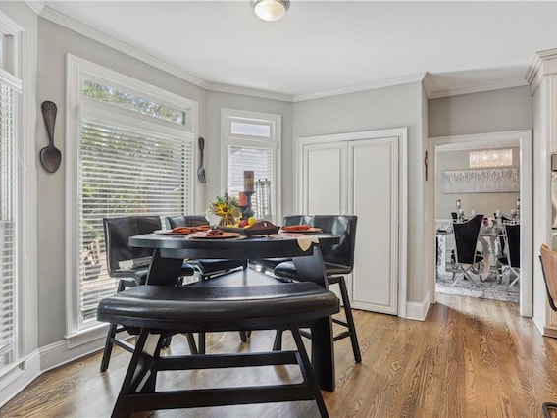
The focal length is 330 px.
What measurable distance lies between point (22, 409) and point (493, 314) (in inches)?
165

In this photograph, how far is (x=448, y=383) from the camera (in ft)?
7.13

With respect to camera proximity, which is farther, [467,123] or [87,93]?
[467,123]

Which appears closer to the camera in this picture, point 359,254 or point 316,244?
point 316,244

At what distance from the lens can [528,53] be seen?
2.97 meters

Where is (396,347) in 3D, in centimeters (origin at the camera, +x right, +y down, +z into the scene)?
(99, 116, 277)

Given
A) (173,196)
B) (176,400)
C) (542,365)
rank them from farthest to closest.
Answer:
(173,196), (542,365), (176,400)

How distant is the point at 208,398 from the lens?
5.44 ft

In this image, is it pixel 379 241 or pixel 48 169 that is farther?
pixel 379 241

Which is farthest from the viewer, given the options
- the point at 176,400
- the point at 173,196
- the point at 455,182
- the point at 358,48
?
the point at 455,182

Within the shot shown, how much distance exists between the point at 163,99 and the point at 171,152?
0.53m

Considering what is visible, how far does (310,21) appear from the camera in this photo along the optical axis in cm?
252

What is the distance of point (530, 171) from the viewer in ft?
11.5

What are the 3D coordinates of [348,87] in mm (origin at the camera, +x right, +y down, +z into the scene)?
(830, -1428, 3916)

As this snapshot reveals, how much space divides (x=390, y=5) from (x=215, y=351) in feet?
9.44

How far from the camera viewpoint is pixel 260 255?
167cm

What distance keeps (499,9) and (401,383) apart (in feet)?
8.73

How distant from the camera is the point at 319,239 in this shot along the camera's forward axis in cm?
179

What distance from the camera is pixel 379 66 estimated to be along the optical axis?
3318 mm

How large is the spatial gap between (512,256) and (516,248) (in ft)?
0.43

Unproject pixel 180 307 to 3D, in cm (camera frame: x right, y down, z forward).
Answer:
(-42, 43, 146)

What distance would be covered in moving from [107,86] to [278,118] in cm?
200

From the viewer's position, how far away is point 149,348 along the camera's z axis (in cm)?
186
